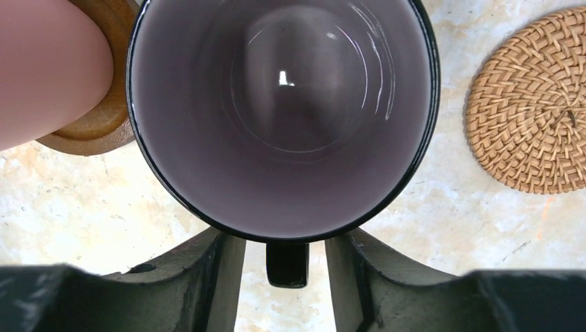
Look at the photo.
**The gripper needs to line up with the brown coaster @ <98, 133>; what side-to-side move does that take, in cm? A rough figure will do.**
Best guess: 12 cm to the left.

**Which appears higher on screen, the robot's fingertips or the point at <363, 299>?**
In the image, the robot's fingertips appear higher than the point at <363, 299>.

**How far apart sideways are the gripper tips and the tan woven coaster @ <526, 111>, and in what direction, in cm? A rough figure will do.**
For the tan woven coaster @ <526, 111>: 13 cm to the right.

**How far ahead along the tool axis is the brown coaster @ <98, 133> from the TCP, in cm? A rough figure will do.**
6 cm.

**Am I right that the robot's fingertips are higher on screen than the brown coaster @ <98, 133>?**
No.

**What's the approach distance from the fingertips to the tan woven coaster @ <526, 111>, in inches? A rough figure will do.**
Around 2 in to go.

